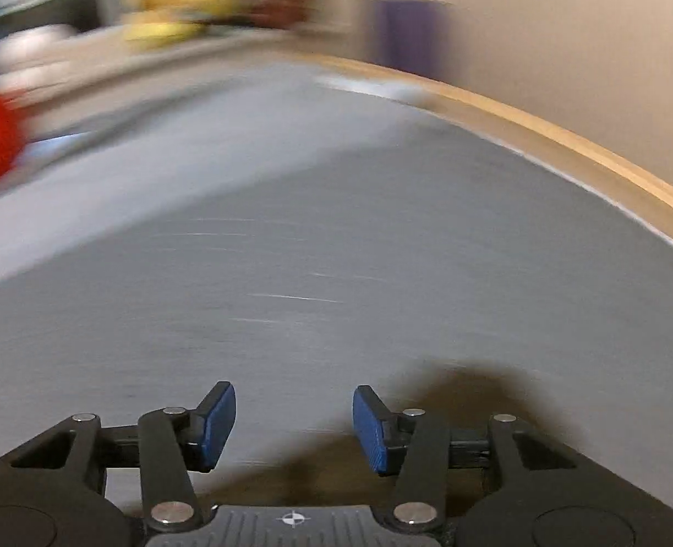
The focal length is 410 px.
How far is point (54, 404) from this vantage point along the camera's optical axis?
0.29 meters

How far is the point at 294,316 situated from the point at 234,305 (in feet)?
0.20

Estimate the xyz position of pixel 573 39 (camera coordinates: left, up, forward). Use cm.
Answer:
(-56.6, 54.8, 74.1)

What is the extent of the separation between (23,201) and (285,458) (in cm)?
70.1

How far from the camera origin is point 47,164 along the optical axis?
2.329ft

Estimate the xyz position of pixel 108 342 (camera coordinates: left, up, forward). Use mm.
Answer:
(216, -65, 350)

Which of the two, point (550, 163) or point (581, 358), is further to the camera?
point (550, 163)

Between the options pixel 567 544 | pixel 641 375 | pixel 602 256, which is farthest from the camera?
pixel 602 256

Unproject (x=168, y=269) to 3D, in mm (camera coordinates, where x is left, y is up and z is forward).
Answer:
(184, 6, 432)

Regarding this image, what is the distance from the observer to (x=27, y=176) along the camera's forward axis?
0.68 metres

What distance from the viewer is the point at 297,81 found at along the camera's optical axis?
0.92 meters

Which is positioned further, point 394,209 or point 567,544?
point 394,209

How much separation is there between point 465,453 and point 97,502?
0.07m

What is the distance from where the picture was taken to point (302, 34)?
119.1cm

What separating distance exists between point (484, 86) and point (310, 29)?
58.7 centimetres

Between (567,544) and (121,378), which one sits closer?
(567,544)

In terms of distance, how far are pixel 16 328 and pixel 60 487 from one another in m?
0.45

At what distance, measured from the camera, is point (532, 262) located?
1.301ft

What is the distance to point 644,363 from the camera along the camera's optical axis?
0.28m

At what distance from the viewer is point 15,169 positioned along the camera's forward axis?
2.226 ft

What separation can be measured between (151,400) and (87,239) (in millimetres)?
311

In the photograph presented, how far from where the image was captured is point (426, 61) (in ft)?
3.59

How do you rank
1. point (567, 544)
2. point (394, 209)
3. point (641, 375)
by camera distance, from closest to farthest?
point (567, 544), point (641, 375), point (394, 209)
